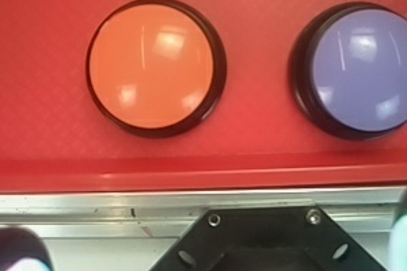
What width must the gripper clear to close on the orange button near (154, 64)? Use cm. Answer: 7.8 centimetres
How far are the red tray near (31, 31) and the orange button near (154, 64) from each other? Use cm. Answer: 9.2 centimetres
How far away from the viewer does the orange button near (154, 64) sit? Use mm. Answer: 249 millimetres
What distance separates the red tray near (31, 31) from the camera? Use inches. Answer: 11.1 inches
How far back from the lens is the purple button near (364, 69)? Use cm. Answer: 25.2 centimetres
